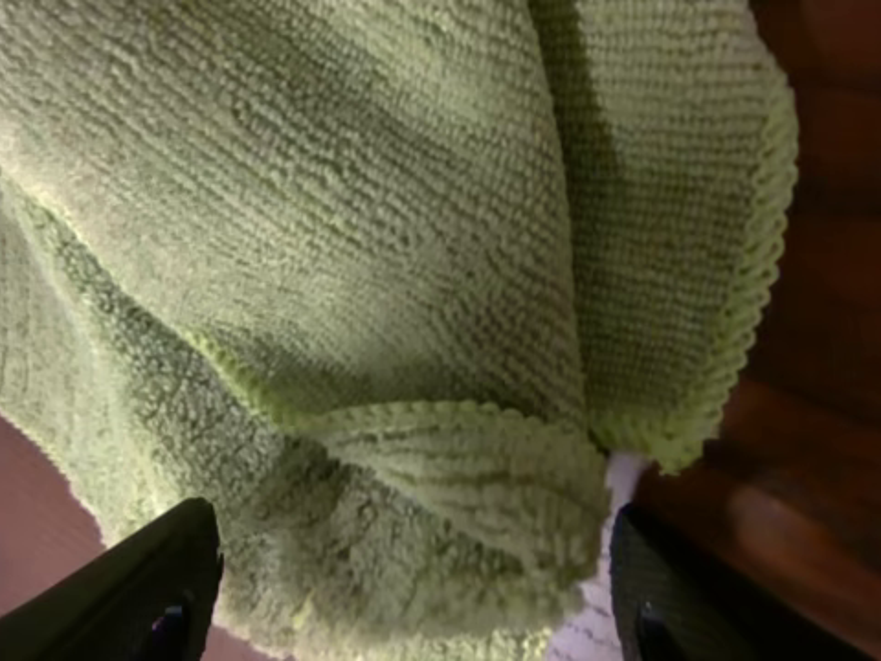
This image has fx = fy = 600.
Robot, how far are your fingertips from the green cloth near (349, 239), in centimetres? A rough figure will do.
5 centimetres
